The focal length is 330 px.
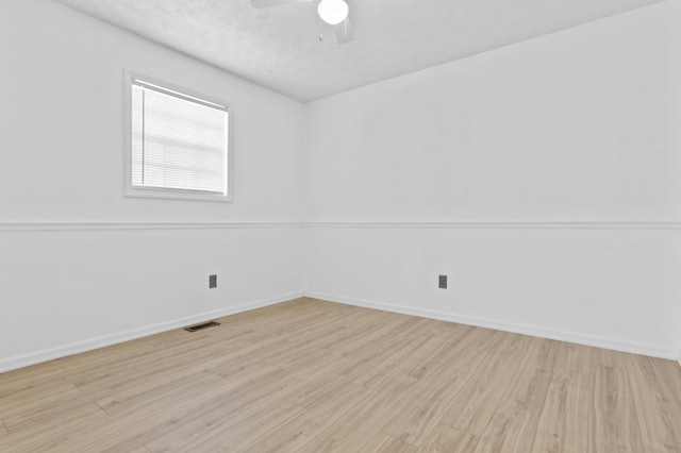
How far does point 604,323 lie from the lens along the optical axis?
2.42 metres

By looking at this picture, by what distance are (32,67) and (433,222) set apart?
319 centimetres

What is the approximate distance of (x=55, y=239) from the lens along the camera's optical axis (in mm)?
2201

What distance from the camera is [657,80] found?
2.27 meters

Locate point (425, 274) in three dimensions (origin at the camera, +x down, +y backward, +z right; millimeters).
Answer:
(473, -3238, 826)

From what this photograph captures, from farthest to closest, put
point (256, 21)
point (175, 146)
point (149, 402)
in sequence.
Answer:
point (175, 146)
point (256, 21)
point (149, 402)

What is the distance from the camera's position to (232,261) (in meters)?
3.30

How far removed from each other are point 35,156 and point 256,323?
1.97 metres

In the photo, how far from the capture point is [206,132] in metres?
3.14

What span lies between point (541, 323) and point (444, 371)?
1176 mm

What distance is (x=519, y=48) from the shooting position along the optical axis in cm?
275

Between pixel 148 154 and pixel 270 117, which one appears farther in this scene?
pixel 270 117

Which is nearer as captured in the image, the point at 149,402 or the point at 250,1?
the point at 149,402

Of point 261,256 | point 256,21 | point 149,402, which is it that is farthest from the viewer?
point 261,256

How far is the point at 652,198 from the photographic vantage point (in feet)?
7.48

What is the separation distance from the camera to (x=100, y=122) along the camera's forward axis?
240 cm

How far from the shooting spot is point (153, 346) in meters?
2.40

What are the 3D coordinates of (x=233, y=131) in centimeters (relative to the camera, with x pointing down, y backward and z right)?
(-95, -332, -107)

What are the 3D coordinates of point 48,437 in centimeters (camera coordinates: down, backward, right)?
(87, -136, -120)

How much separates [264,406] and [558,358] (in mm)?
1917

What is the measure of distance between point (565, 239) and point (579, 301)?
47 cm

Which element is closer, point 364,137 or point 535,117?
point 535,117

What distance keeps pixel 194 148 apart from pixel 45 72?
3.61ft
